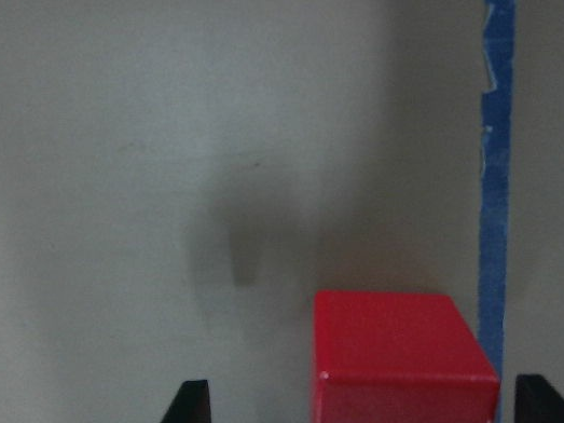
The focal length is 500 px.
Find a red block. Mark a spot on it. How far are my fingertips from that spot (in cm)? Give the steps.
Where the fingertips would meet: pixel (358, 388), depth ≈ 16.0 cm
Red block: pixel (407, 384), depth ≈ 13.5 cm
Ahead = object depth − fingertip depth = 13.5 − 16.0 = -2.5 cm
Right of the fingertips ≈ 1.1 cm
Down from the fingertips ≈ -1.0 cm
Total distance = √(ahead² + right² + down²) = √((-2.5)² + 1.1² + (-1.0)²) = 2.9 cm
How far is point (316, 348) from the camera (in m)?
0.150
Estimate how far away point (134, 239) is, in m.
0.173
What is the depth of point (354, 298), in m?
0.176
